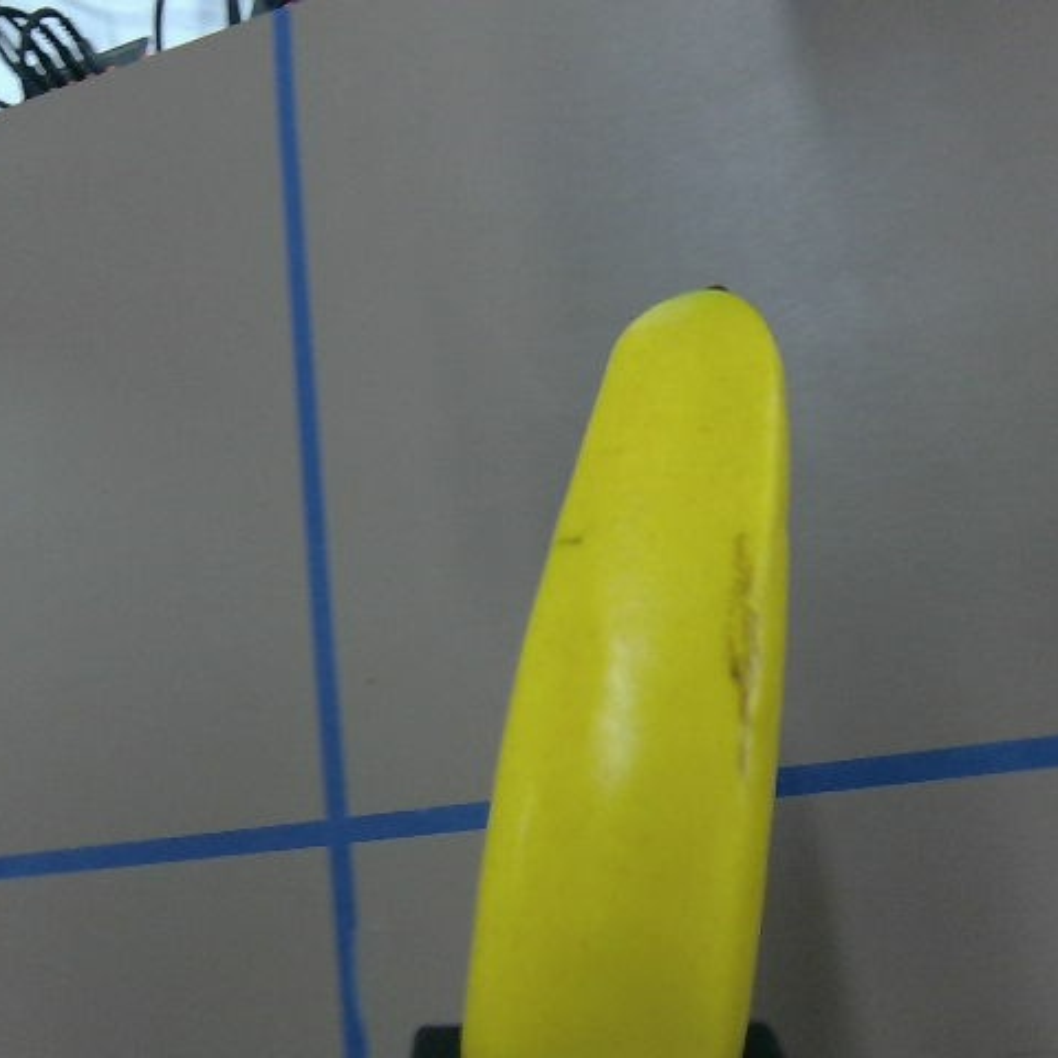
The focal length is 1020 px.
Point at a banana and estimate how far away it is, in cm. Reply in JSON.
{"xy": [622, 882], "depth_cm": 12.8}
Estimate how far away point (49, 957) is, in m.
0.43
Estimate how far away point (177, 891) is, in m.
0.42
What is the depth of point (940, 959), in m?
0.33
